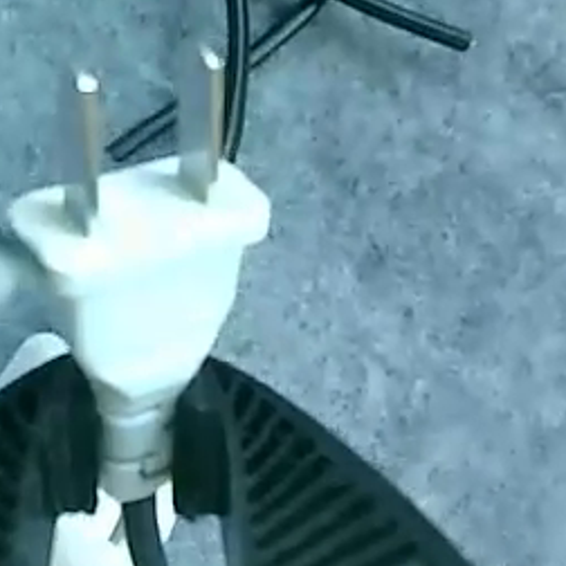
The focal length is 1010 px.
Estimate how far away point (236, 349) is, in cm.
16.5
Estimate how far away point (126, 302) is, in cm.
10.5
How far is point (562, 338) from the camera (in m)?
0.172
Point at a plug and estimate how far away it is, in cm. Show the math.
Pixel: (138, 243)
Edge pixels: (53, 304), (266, 232)
Apparent size = √((266 − 53)² + (304 − 232)²) = 225 px
Physical size ≈ 2.3 cm
Depth = focal length × physical size / apparent size = 1010 × 2.3 / 225 = 10.3 cm
